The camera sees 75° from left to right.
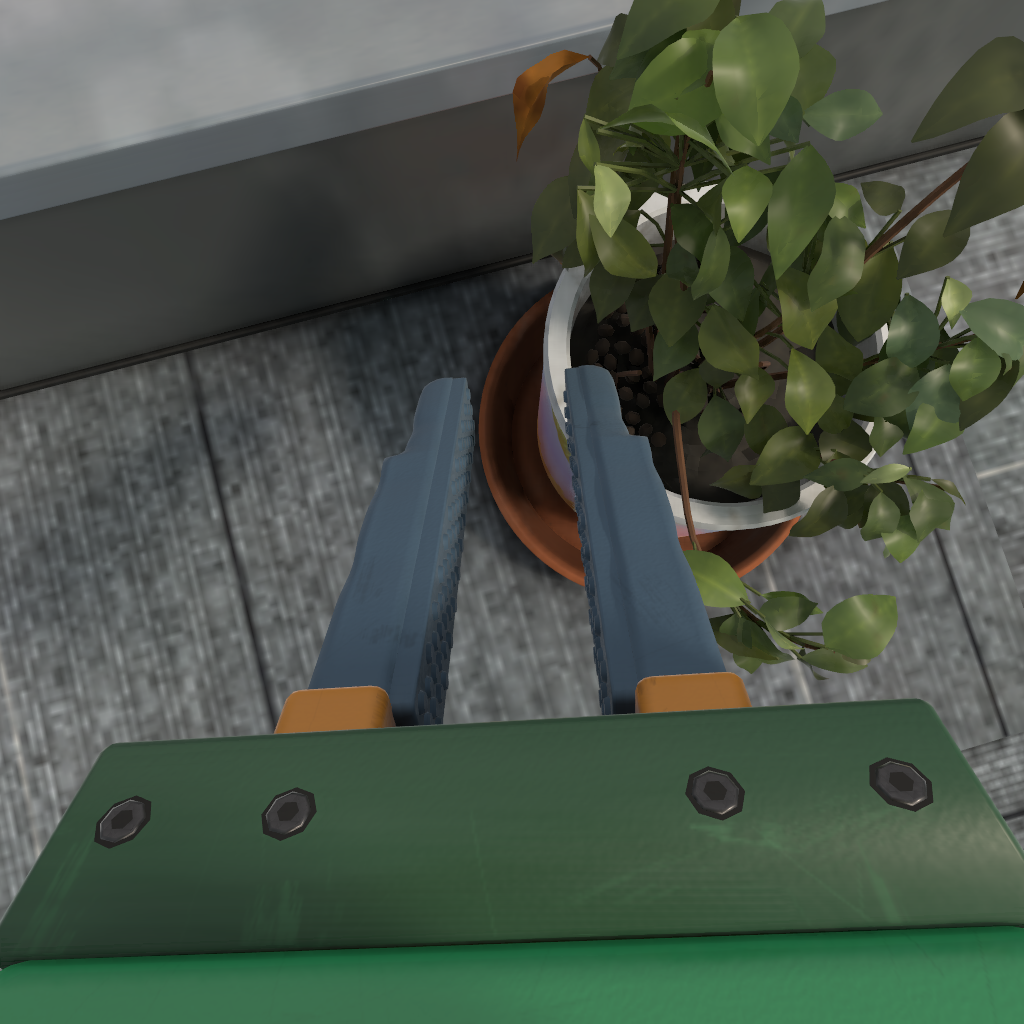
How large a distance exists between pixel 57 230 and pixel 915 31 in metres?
0.303

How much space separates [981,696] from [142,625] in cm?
38.4

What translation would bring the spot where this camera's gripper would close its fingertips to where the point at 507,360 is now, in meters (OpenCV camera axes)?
(-0.004, -0.039, 0.122)

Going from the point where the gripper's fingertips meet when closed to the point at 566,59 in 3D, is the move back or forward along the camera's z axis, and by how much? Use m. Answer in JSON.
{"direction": "back", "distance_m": 0.037}

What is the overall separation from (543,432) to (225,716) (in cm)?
19.1

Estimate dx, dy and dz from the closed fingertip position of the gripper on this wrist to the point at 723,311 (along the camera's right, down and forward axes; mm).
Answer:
(49, -21, -7)

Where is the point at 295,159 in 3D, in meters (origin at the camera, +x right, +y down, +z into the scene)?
(-0.070, -0.113, 0.213)

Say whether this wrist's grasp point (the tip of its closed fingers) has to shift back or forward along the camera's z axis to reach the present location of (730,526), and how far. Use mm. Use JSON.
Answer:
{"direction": "forward", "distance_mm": 27}

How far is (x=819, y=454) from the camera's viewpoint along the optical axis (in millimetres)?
174

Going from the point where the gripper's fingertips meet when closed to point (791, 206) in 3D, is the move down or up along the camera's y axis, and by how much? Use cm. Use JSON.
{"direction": "up", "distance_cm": 3.3}

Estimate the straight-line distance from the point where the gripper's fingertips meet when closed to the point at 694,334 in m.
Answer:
0.053

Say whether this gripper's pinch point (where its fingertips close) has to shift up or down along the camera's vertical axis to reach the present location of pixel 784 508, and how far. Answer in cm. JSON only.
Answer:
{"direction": "down", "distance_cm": 2.6}

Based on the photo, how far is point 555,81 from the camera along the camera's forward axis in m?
0.208

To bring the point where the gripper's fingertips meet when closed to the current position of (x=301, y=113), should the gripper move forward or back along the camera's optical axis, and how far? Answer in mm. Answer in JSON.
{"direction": "forward", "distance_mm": 26}

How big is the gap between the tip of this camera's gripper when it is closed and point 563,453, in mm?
61

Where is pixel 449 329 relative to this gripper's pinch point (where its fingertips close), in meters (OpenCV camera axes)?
(-0.032, -0.060, 0.151)

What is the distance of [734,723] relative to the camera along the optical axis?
0.061 meters

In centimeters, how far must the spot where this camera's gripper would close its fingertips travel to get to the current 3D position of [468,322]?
16.6

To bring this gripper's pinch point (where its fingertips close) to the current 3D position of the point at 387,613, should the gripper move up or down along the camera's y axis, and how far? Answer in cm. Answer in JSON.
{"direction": "down", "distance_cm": 4.2}

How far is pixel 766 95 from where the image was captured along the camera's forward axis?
108mm
